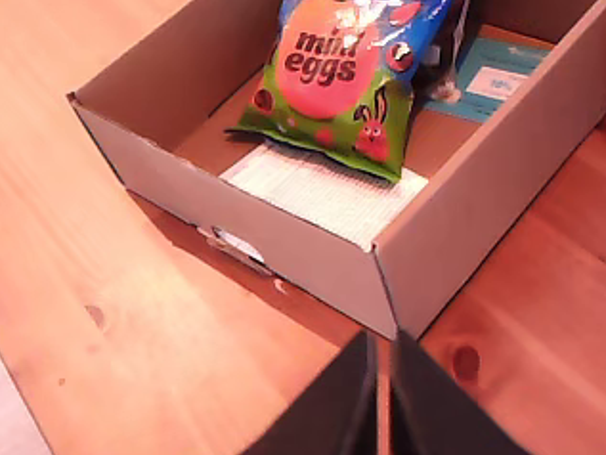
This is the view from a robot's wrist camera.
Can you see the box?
yes

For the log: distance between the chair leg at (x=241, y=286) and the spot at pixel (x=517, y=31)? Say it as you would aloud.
chair leg not visible

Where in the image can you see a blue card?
(x=478, y=65)

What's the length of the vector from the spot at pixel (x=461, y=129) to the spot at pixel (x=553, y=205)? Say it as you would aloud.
seven centimetres

